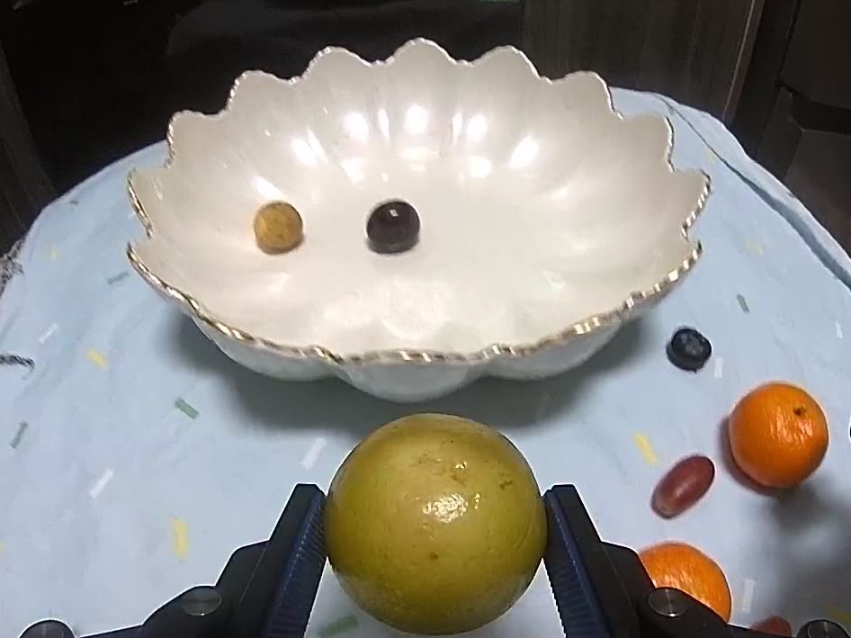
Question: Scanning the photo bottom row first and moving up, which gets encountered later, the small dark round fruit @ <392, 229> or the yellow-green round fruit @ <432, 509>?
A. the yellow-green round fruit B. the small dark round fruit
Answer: B.

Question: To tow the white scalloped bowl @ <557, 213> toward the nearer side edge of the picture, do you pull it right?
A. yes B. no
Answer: A.

